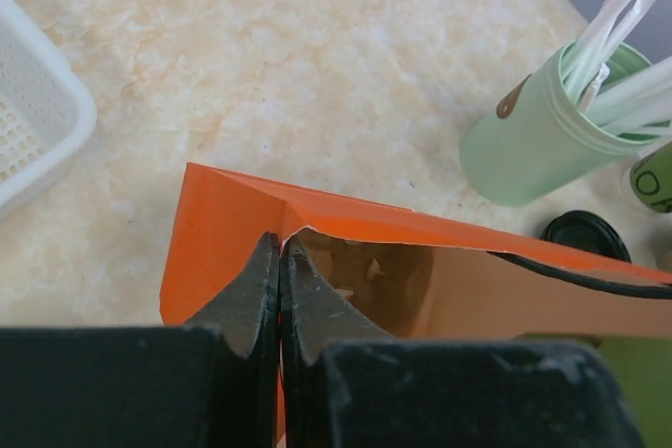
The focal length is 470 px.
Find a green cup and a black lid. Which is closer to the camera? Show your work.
Green cup: at (534, 145), depth ≈ 42.3 cm
Black lid: at (579, 230), depth ≈ 48.9 cm
Depths: 42.3 < 48.9
Closer to the camera: green cup
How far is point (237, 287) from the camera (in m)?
0.10
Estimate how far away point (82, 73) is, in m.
0.48
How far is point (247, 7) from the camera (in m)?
0.55
